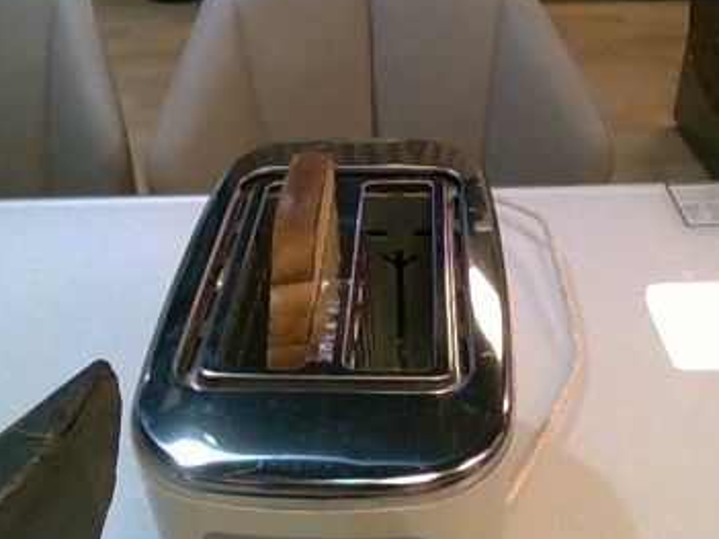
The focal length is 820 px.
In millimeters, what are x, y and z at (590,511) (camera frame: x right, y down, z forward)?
(139, 145, 495)

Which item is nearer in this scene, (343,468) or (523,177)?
(343,468)

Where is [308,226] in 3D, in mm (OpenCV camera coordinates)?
(-22, -19, 358)

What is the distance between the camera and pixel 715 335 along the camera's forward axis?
0.612 metres

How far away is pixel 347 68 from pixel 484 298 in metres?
0.611

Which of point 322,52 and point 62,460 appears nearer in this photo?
point 62,460

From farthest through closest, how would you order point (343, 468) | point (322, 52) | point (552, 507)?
point (322, 52) > point (552, 507) > point (343, 468)

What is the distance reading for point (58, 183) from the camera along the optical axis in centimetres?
95.5

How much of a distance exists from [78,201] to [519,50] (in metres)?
0.487

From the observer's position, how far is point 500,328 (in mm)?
349

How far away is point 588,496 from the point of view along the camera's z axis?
1.649 feet

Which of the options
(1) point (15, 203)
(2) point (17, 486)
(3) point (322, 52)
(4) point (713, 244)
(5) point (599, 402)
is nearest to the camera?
(2) point (17, 486)

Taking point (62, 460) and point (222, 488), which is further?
point (222, 488)

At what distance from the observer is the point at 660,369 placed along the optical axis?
58.6cm

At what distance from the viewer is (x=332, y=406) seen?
312 millimetres

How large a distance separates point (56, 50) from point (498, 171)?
20.36 inches

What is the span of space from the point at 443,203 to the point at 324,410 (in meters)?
0.160

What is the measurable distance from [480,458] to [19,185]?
2.770 feet

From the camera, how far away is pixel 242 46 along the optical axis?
34.60 inches

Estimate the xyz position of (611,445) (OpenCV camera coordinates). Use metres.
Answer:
(0.164, 0.114, 0.533)

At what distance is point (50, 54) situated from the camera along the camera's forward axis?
92.1cm

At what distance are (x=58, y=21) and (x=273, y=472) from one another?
2.534 feet

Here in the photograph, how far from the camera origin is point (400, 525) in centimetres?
29.8
